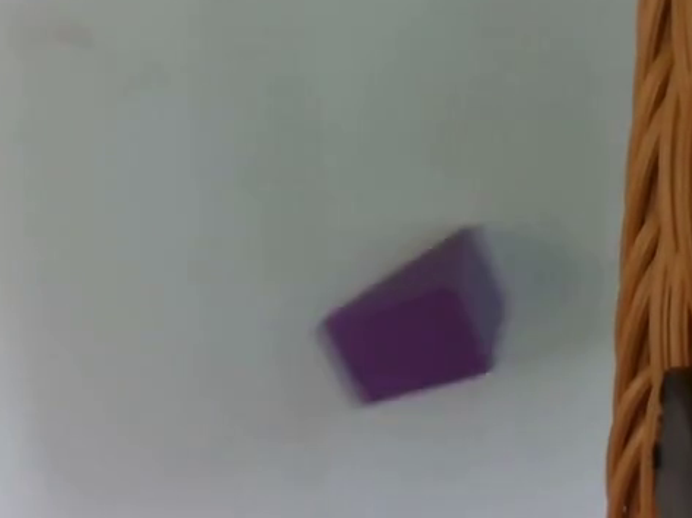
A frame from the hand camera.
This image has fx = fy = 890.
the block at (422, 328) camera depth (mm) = 251
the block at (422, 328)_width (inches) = 1.4
